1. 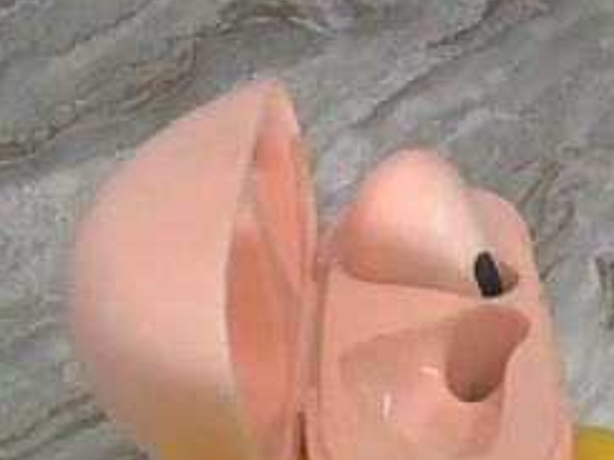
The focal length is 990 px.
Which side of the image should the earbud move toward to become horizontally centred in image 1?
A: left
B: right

A

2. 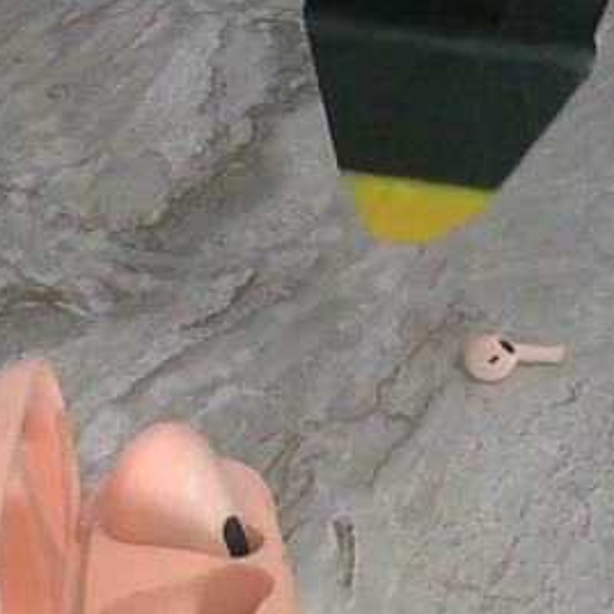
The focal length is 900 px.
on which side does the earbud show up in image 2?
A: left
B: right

A

